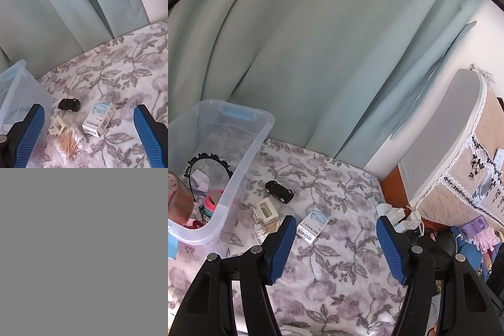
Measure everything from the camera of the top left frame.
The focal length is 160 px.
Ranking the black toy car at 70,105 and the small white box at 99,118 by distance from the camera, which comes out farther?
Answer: It would be the black toy car.
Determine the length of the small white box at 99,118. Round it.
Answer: I'd put the small white box at 99,118 at 8 cm.
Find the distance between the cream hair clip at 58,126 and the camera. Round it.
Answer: 40 cm from the camera.
